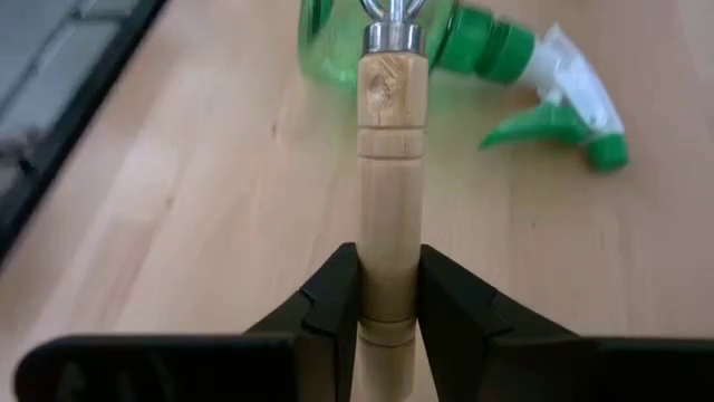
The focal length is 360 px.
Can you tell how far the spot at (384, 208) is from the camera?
8.8cm.

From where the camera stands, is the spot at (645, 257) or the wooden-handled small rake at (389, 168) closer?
The wooden-handled small rake at (389, 168).

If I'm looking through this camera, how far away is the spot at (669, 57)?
20.3cm.

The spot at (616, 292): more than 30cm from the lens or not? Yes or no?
No.

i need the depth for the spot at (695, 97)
18.9cm.

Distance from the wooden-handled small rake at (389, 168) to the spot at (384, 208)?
1.0cm.

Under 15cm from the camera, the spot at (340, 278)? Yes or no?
Yes.

